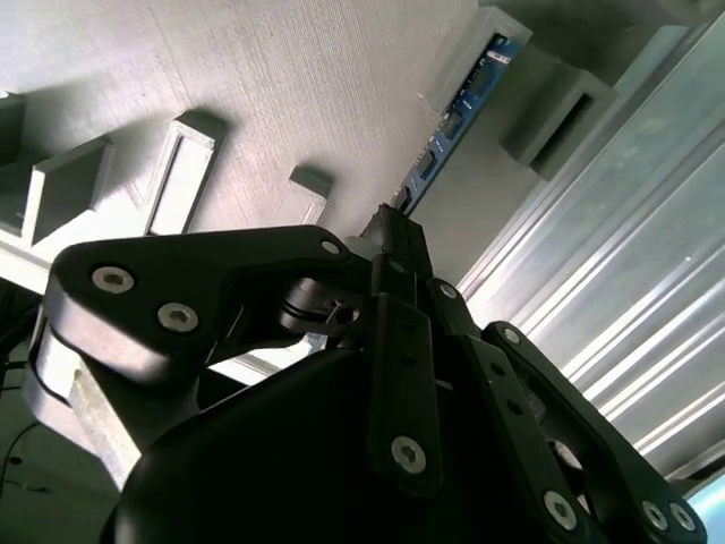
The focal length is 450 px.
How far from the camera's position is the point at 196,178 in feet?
0.580

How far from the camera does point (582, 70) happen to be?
0.141 m

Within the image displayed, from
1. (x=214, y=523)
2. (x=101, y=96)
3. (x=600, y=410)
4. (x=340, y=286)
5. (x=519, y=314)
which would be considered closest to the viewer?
(x=214, y=523)

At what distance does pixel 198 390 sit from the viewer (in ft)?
0.261

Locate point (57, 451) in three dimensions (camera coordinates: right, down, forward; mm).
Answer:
(-978, 589, 1427)

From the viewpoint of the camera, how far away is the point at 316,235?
12.2 centimetres

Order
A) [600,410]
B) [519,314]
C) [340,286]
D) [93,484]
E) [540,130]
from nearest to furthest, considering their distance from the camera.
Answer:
1. [340,286]
2. [540,130]
3. [519,314]
4. [600,410]
5. [93,484]

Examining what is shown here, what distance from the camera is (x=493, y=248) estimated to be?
0.205 meters

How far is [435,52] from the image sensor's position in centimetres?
16.0

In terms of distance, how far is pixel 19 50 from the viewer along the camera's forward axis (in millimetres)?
164

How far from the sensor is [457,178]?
184 mm

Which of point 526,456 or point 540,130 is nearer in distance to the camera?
point 526,456

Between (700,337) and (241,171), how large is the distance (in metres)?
0.239

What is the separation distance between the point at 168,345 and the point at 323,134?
12.5 cm

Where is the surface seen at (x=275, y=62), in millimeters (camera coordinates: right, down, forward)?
(-31, -75, 163)

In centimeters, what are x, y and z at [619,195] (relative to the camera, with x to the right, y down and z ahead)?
(11.1, -3.1, 19.1)

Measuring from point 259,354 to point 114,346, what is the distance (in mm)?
180

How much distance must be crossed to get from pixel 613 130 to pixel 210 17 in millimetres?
159

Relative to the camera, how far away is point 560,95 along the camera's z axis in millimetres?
148

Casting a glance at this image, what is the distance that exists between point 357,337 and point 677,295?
19.4 centimetres

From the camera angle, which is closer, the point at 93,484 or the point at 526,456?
the point at 526,456

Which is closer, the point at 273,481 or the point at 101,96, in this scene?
the point at 273,481

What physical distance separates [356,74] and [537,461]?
140 millimetres
